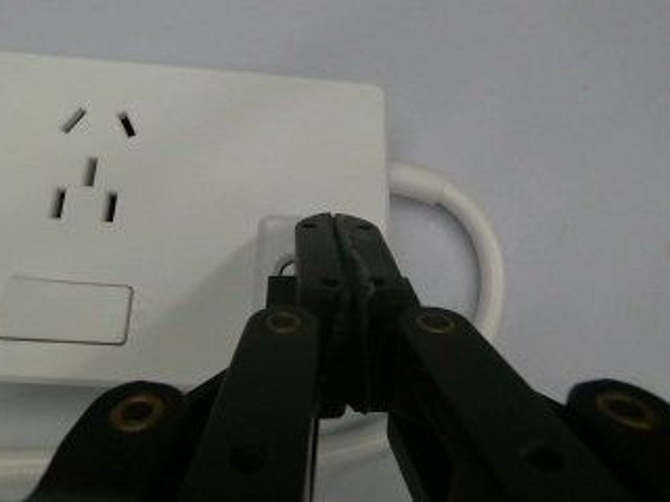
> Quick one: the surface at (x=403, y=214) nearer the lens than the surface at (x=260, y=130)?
no
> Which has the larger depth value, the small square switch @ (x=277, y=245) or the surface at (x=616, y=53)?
surface at (x=616, y=53)
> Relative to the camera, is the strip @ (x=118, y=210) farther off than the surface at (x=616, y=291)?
no
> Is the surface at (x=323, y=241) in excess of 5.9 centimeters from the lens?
yes
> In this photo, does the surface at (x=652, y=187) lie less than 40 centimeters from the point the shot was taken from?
yes
